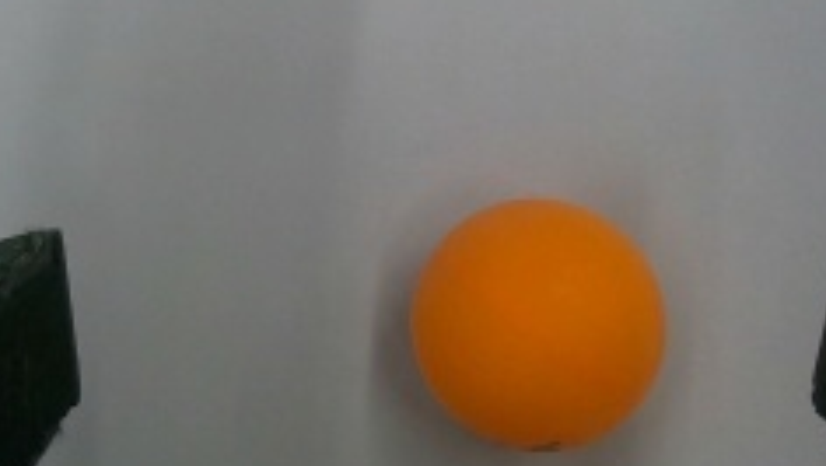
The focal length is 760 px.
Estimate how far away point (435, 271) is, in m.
0.123
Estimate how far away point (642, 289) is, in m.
0.117
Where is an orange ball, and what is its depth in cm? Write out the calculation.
Pixel: (533, 317)
Opposite edges: (449, 236), (627, 414)
Size in pixels = sqrt((627 - 449)**2 + (414 - 236)**2) = 252 px
Physical size ~ 3.9 cm
Depth = focal length * physical size / size in pixels = 760 * 3.9 / 252 = 11.8 cm
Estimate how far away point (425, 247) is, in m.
0.152
